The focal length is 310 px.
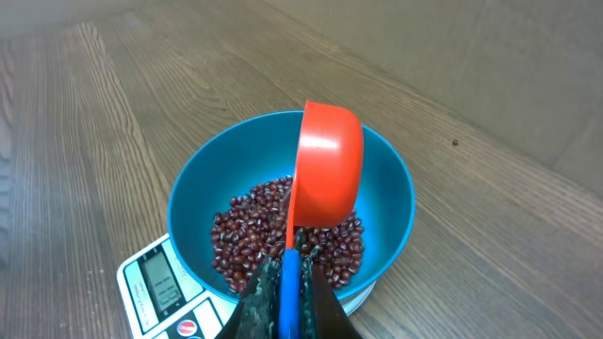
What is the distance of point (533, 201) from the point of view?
31.7 centimetres

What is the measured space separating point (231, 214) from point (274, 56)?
0.393 meters

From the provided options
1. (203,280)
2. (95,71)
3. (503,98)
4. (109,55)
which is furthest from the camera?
(109,55)

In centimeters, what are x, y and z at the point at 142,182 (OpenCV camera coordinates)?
(-18.8, 1.7, 36.6)

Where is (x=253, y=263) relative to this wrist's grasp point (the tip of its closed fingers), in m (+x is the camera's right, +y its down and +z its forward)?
(-0.033, 0.035, 0.129)

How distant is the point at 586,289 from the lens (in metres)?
0.255

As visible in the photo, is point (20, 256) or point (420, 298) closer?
point (420, 298)

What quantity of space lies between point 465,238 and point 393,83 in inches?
10.97

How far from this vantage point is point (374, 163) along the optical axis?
0.828ft

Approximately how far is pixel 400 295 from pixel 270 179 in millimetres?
154

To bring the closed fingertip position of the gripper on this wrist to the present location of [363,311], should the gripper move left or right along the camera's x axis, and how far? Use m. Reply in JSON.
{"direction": "right", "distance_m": 0.053}

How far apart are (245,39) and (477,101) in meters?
0.454

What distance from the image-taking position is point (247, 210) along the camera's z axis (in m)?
0.267

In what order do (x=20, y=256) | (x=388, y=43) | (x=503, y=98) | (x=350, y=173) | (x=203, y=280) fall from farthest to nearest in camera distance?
(x=388, y=43) > (x=503, y=98) > (x=20, y=256) > (x=203, y=280) > (x=350, y=173)

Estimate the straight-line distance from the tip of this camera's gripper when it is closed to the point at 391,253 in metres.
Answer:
0.106

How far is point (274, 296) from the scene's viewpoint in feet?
0.246

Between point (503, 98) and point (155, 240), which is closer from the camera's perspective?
point (155, 240)

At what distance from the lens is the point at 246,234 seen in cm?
23.9

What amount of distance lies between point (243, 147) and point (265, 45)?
0.395 m

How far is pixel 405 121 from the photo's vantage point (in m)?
0.418

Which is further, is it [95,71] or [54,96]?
[95,71]

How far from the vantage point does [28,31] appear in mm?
715

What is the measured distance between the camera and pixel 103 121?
45.7 centimetres

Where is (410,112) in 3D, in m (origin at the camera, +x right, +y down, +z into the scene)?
(0.156, -0.078, 0.430)

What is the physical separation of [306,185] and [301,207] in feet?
0.038

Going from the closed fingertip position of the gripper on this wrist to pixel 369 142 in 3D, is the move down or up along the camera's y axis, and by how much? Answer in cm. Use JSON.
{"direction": "up", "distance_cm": 5.6}

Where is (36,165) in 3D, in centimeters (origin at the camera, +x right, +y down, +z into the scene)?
(-34.6, -0.4, 39.9)
